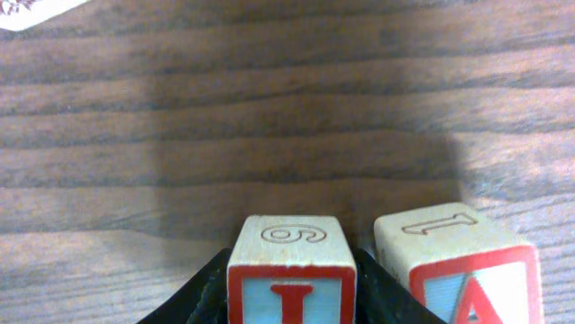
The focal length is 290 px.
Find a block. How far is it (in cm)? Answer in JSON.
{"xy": [292, 271], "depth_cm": 6.8}
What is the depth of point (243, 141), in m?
0.091
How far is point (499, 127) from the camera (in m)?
0.089
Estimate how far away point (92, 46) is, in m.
0.086
